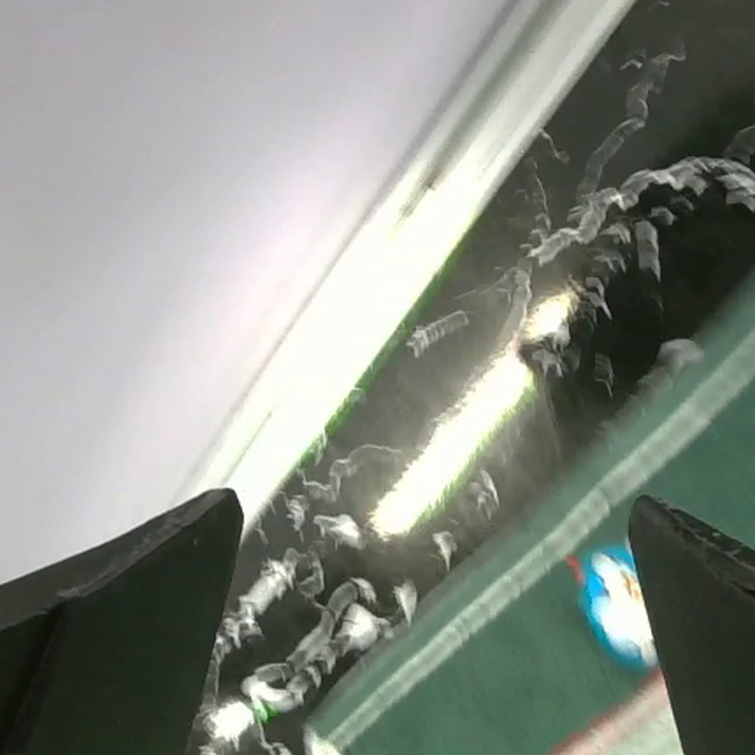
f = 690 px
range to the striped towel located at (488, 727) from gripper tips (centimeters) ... 20
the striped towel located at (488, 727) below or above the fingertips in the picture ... below
